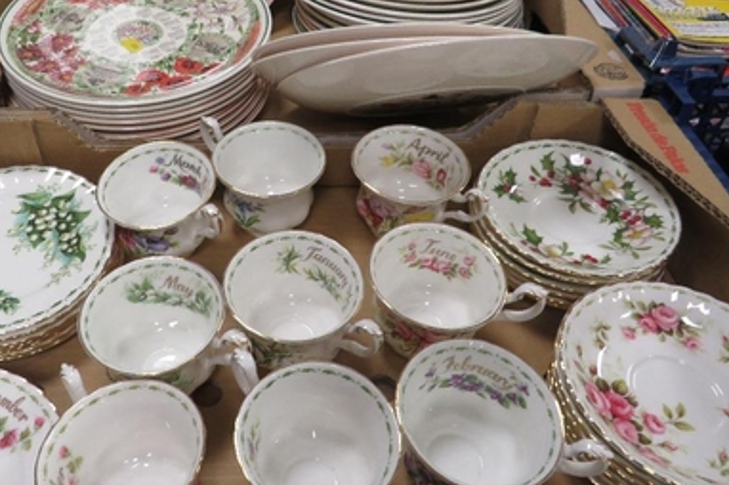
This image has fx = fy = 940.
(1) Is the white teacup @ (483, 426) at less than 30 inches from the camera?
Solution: yes
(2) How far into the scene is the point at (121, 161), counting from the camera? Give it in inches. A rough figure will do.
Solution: about 25 inches
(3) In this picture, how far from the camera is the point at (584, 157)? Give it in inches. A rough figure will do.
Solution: about 26 inches
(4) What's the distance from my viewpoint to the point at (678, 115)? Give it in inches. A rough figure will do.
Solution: about 25 inches
